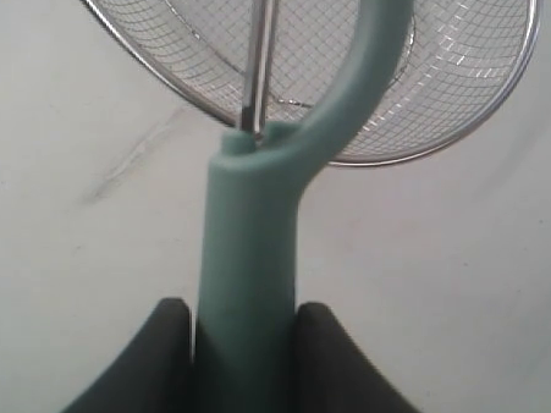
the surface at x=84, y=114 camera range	35.2 cm
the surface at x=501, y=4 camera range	32.4 cm
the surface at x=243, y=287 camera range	11.1 cm
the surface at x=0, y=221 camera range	34.1 cm
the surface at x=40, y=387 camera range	33.0 cm
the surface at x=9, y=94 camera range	35.1 cm
